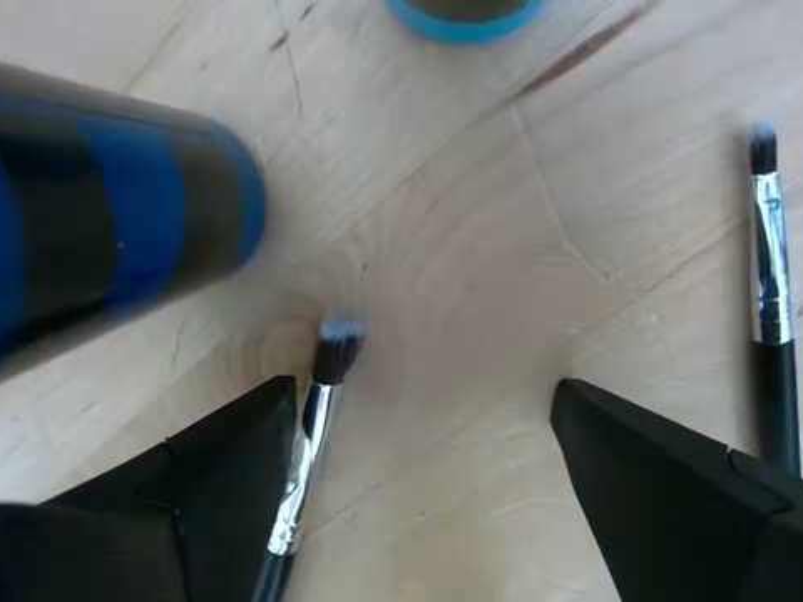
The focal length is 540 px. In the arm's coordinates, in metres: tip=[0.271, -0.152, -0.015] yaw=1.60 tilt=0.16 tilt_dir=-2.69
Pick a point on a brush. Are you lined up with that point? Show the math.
Brush: pixel (305, 438)
Where the gripper would land: (426, 400)
Error right in the picture ≈ -0.024 m
Error up in the picture ≈ -0.007 m
Picture right, in the arm's axes = (cos(yaw), sin(yaw)) = (cos(1.60), sin(1.60)) = (-0.029, 1.000)
Picture up, in the arm's axes = (-sin(yaw), cos(yaw)) = (-1.000, -0.029)
Move = error right × picture right + error up × picture up = -0.024 × (-0.029, 1.000) + (-0.007) × (-1.000, -0.029) = (0.008, -0.024) m
New position = tip + move = (0.271, -0.152) + (0.008, -0.024) = (0.279, -0.176) m
Length of the move = √(0.008² + (-0.024)²) = 0.025 m
Lined up (within 0.02 m)? 0.025 ≥ 0.02, so no
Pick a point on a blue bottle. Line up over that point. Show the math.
Blue bottle: pixel (20, 251)
Where the gripper would land: (426, 400)
Error right in the picture ≈ -0.036 m
Error up in the picture ≈ 0.037 m
Picture right, in the arm's axes = (cos(yaw), sin(yaw)) = (cos(1.60), sin(1.60)) = (-0.029, 1.000)
Picture up, in the arm's axes = (-sin(yaw), cos(yaw)) = (-1.000, -0.029)
Move = error right × picture right + error up × picture up = -0.036 × (-0.029, 1.000) + 0.037 × (-1.000, -0.029) = (-0.036, -0.037) m
New position = tip + move = (0.271, -0.152) + (-0.036, -0.037) = (0.235, -0.189) m
Length of the move = √((-0.036)² + (-0.037)²) = 0.052 m
Lined up before moving (within 0.02 m)? 0.052 ≥ 0.02, so no
